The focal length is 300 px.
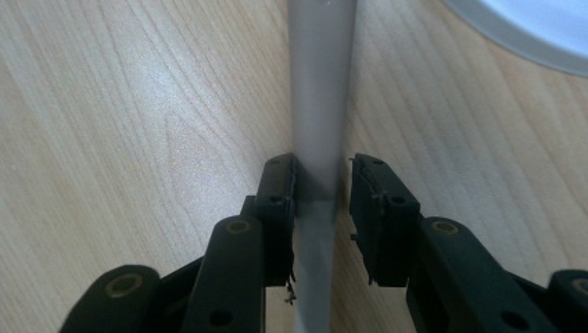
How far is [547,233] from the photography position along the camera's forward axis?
0.116 meters

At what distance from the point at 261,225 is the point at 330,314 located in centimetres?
6.1

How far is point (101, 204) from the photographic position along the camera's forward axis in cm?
11.5

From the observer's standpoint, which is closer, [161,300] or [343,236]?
[161,300]

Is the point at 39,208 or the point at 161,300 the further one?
the point at 39,208

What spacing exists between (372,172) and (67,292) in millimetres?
126

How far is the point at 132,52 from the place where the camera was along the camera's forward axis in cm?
11.1

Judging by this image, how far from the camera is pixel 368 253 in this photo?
0.081m

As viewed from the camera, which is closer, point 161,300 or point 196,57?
point 161,300

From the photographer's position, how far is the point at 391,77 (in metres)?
0.112

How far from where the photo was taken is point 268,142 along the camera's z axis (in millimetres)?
114

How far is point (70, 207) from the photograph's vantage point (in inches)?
4.55

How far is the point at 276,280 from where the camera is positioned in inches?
3.08

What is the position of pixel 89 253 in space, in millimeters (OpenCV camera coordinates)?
(-80, 34, 117)

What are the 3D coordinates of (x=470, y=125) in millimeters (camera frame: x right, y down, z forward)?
(67, -15, 113)

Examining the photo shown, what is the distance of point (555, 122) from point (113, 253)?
0.580 ft

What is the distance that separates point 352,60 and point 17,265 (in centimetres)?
15.2
